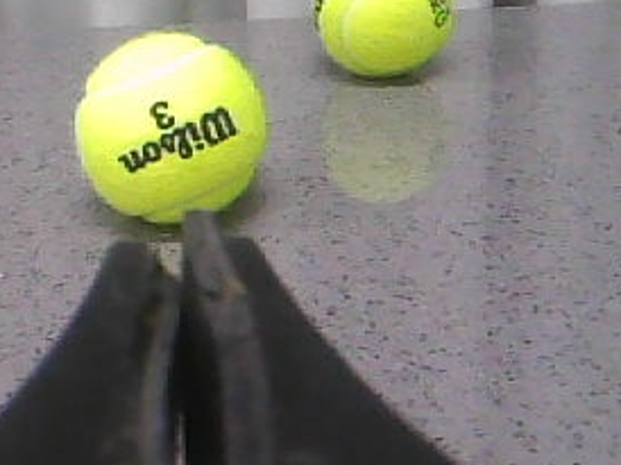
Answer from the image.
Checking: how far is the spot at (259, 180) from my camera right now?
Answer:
43.9 cm
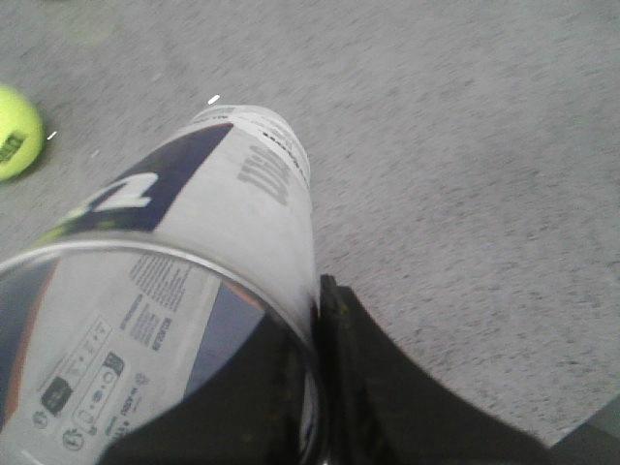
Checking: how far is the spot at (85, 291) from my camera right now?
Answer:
14.6 cm
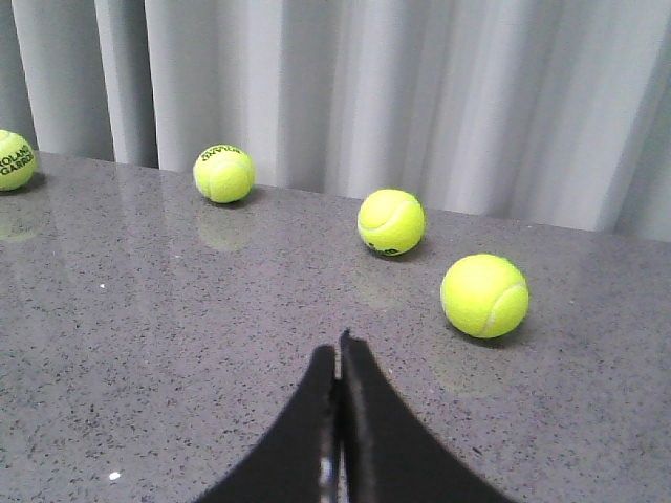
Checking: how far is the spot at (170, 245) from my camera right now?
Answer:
51.4 cm
